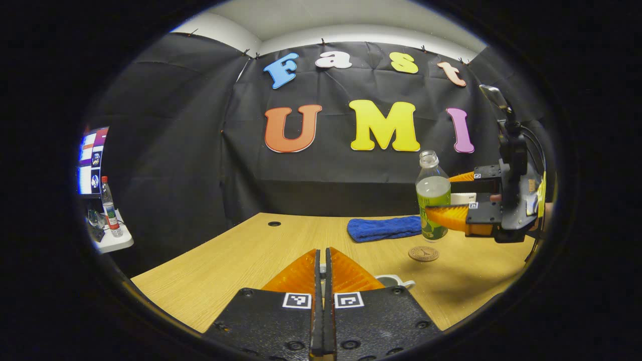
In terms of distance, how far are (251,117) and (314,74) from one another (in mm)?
468

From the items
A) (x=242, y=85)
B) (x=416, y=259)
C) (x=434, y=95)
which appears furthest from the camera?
(x=242, y=85)

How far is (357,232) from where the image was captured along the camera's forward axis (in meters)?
0.461

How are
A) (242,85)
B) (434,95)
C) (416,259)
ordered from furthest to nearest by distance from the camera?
1. (242,85)
2. (434,95)
3. (416,259)

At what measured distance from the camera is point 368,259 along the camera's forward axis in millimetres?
343

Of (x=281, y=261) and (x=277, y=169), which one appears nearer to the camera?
(x=281, y=261)

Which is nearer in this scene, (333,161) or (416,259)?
(416,259)

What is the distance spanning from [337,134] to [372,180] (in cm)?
29.0

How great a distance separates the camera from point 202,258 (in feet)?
0.912

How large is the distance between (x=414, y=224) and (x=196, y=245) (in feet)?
3.231

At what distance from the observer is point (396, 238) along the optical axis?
0.452 m

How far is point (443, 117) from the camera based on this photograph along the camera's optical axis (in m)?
0.578

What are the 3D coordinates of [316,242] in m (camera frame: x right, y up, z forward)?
(-0.010, -0.203, 0.456)

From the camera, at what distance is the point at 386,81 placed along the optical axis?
651 mm

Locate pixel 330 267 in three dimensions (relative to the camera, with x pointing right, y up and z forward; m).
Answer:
(0.008, -0.074, 0.110)

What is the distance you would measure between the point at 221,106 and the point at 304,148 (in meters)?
0.611

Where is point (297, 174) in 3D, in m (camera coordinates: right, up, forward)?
(-0.104, 0.049, 0.739)

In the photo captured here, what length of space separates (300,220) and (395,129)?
2.115ft

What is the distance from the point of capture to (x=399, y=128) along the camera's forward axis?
647mm

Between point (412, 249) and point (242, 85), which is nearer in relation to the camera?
point (412, 249)

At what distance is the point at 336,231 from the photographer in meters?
0.547

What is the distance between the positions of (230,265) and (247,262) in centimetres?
4.4

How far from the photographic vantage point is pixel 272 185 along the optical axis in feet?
2.502
